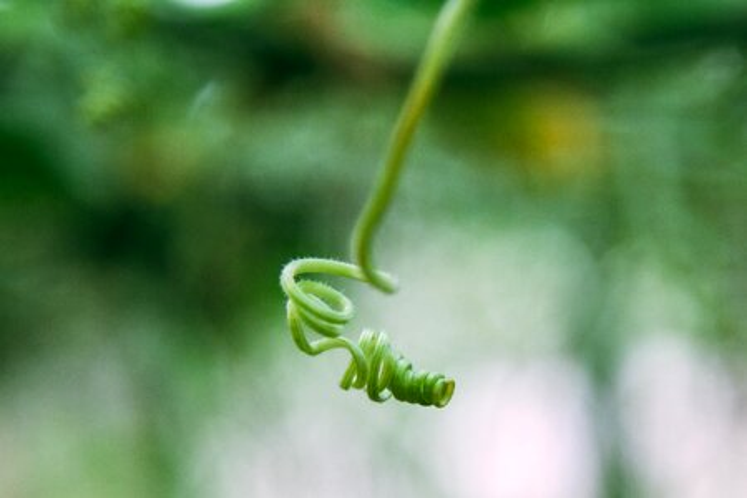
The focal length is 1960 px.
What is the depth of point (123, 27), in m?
0.29
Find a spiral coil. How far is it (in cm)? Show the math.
Location: (369, 346)
Edges: (283, 269), (440, 407)
Size in pixels = √((440 − 283)² + (407 − 269)²) = 209 px
Actual size ≈ 2.6 cm
Distance = focal length × actual size / size in pixels = 1960 × 2.6 / 209 = 24.4 cm
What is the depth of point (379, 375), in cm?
24.4
